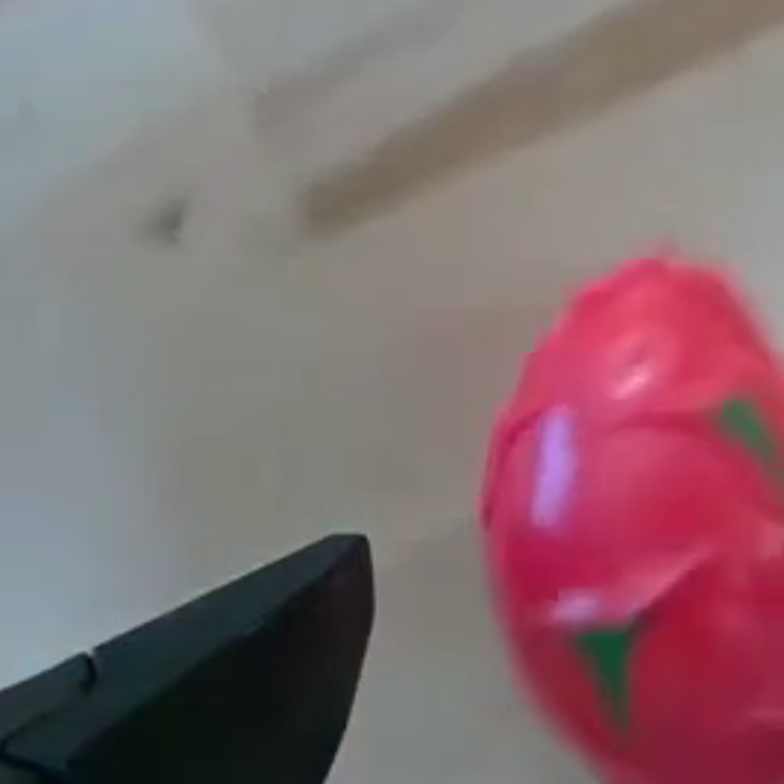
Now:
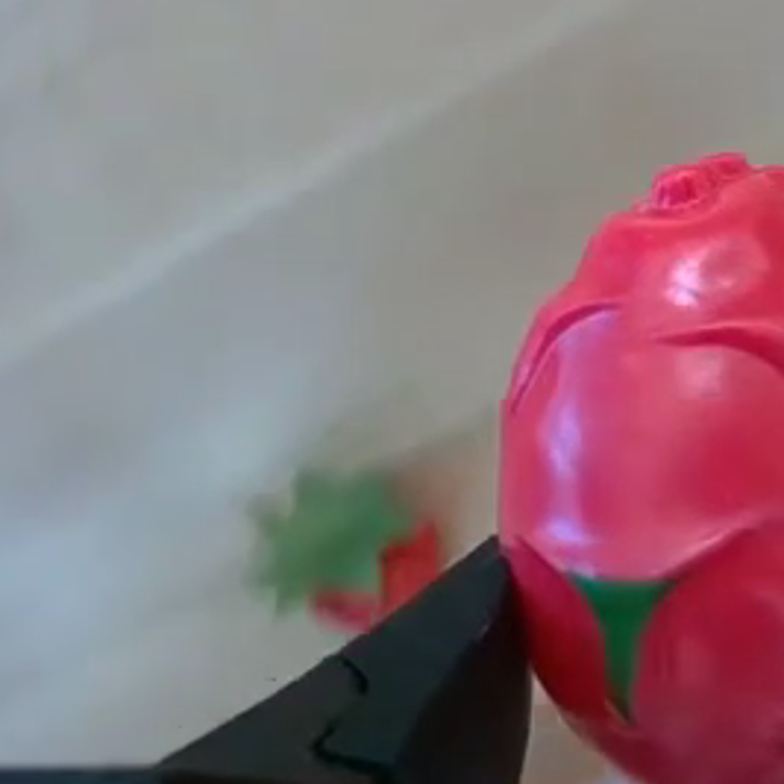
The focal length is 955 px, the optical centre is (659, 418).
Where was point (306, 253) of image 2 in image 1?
out of view
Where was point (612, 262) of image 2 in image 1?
moved
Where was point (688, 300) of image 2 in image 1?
moved
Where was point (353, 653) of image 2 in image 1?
on the gripper
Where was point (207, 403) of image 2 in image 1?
out of view
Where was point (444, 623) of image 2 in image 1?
on the gripper
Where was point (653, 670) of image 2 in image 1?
moved
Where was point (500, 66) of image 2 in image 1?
hidden
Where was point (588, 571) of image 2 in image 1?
moved
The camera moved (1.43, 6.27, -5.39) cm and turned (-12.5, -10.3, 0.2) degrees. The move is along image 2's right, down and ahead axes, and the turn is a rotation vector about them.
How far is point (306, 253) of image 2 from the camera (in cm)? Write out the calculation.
Same point in image 1: out of view, so can't triangulate
Depth by eye ≈ 20.3 cm
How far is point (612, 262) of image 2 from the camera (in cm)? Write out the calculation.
Same point in image 1: it moved, so can't triangulate
Depth by eye ≈ 9.2 cm
